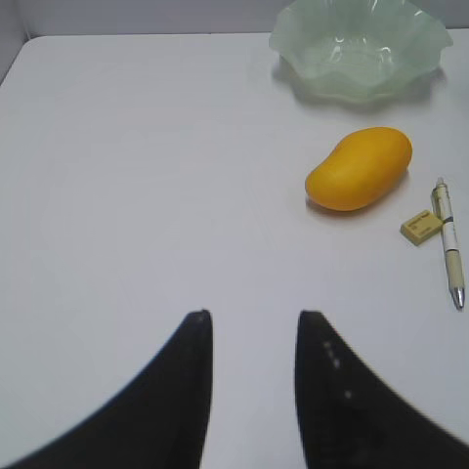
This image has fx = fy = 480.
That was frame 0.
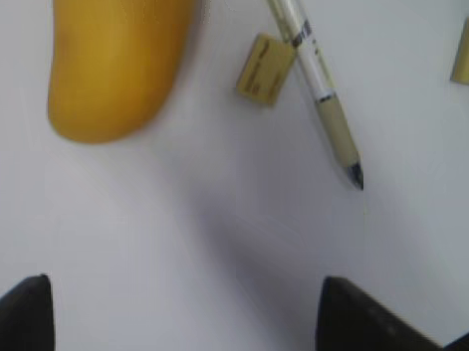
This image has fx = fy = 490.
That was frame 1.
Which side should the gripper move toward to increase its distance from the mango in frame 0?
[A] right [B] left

[B] left

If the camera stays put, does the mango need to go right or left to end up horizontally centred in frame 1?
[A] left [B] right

[B] right

